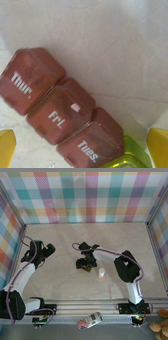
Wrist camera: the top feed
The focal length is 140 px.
From this vantage point, how far off is the containers at <60, 119> in metres?
=> ~0.082 m
camera to the green box at <135, 154> distance pls
In metres, please.
=> ~0.088 m
Depth estimate for point <146, 73>, please. In metres, please.
=> ~0.083 m
How much distance separates the camera from point <41, 101> in metres?
=> ~0.081 m
